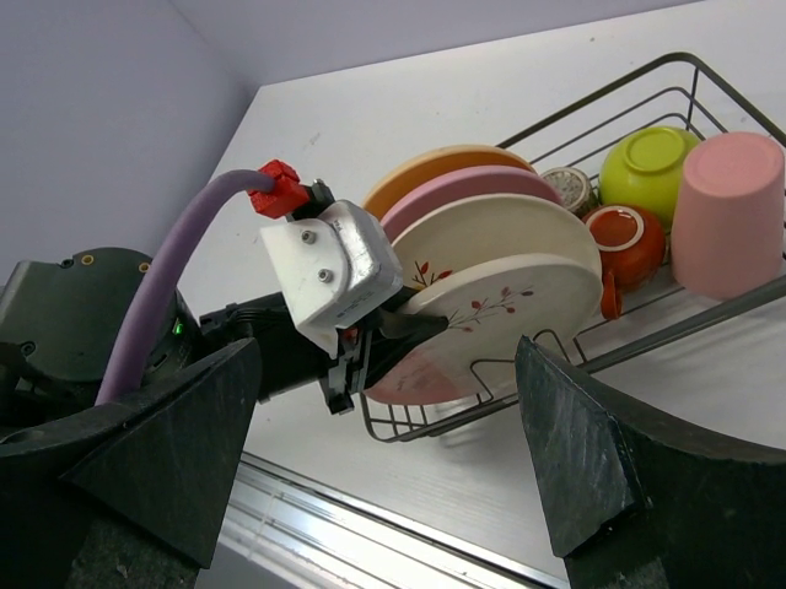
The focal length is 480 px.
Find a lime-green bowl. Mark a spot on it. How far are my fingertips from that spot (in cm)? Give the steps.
Where the fingertips would meet: pixel (385, 352), depth ≈ 14.9 cm
Lime-green bowl: pixel (642, 168), depth ≈ 44.8 cm
Ahead = object depth - fingertip depth = 44.8 - 14.9 = 29.9 cm
Right of the fingertips ≈ 23.0 cm
Down from the fingertips ≈ -13.4 cm
Total distance = √(ahead² + right² + down²) = √(29.9² + 23.0² + (-13.4)²) = 40.0 cm
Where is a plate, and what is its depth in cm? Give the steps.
Position in the image: (475, 180)
Opposite edges: (387, 213), (543, 179)
Span in pixels = √((543 - 387)² + (213 - 179)²) = 160 px
Physical span ≈ 13.5 cm
Distance = focal length × physical span / span in pixels = 480 × 13.5 / 160 = 40.5 cm
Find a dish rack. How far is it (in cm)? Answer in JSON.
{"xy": [676, 91], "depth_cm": 56.8}
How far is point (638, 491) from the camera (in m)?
0.071
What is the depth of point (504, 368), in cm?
44.4
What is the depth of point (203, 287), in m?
0.816
